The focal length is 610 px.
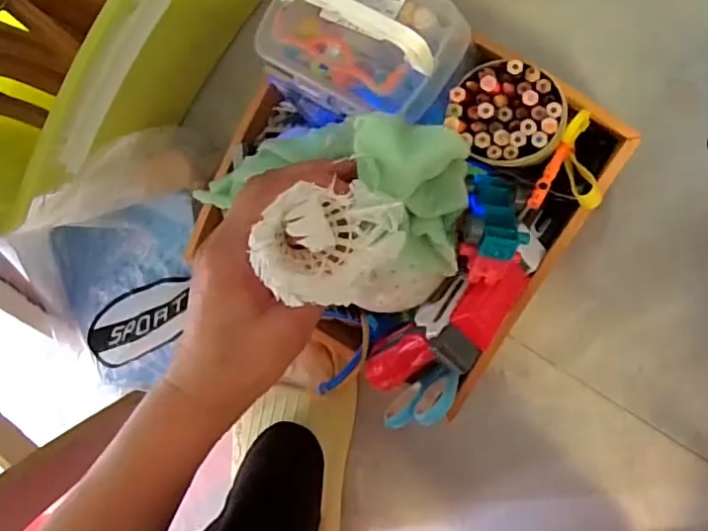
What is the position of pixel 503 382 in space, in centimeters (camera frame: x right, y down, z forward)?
(11.7, 9.2, 45.9)

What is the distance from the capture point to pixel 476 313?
12.97 inches

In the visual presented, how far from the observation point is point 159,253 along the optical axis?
474 mm

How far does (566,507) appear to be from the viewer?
1.528 ft

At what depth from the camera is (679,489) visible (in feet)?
1.404

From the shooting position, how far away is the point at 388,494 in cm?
51.7

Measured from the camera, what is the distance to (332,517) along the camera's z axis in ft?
1.651

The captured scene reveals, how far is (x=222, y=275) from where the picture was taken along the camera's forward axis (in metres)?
0.278

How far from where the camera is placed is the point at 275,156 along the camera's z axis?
339mm

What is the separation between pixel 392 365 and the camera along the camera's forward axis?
0.373 meters

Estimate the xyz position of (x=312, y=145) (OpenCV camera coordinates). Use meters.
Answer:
(-0.025, -0.065, 0.329)
